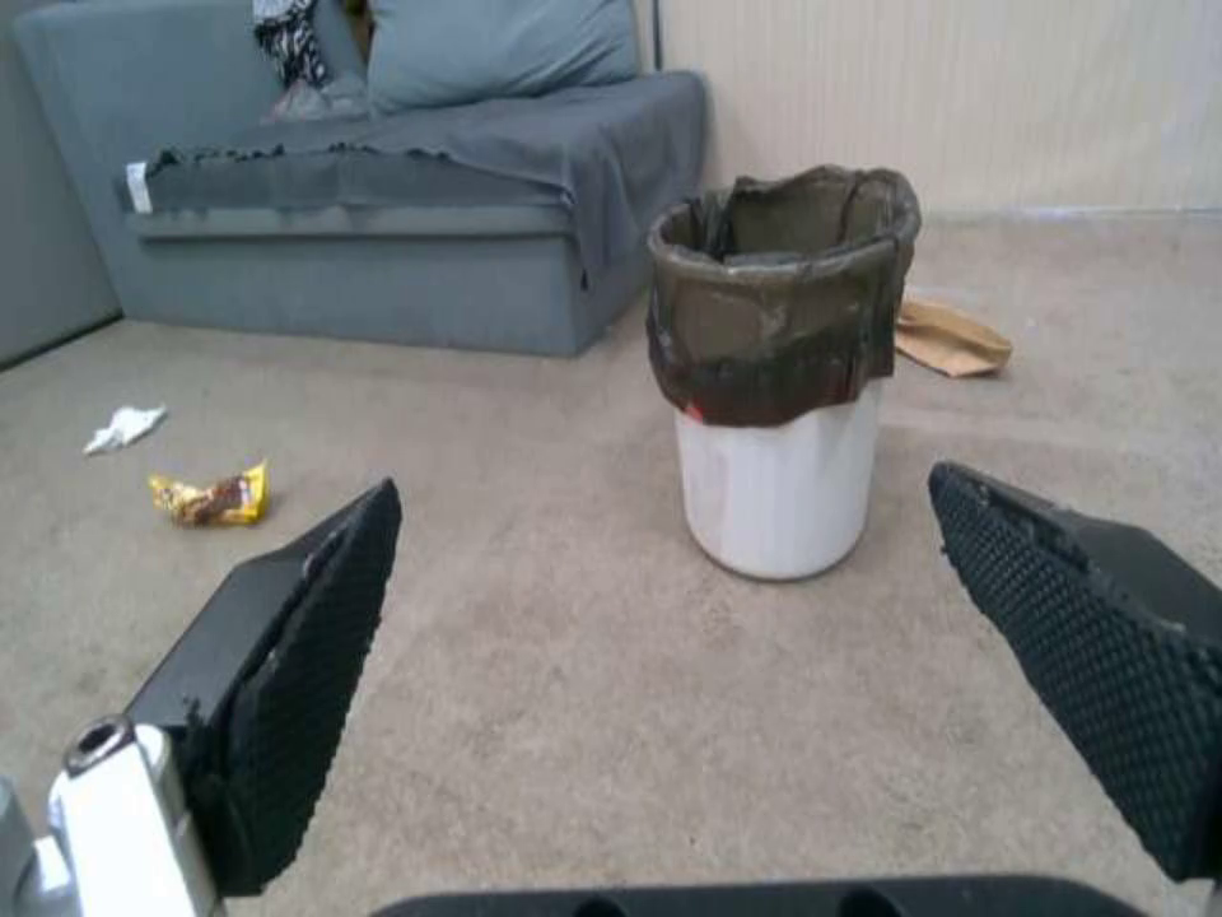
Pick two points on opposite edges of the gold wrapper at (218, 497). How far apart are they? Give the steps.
Actual size: about 15.7 cm
Endpoints: (154, 505), (270, 491)
Size in pixels = sqrt((270 - 154)^2 + (505 - 491)^2) = 117 px
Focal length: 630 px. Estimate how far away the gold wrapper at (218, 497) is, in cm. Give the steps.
Distance = focal length * actual size / size in pixels = 630 * 15.7 / 117 = 84.5 cm
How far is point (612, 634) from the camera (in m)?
0.59
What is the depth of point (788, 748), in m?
0.48
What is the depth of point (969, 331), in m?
0.95
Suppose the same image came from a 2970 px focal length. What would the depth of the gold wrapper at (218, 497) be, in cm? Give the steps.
Distance = focal length * actual size / size in pixels = 2970 * 15.7 / 117 = 398.5 cm
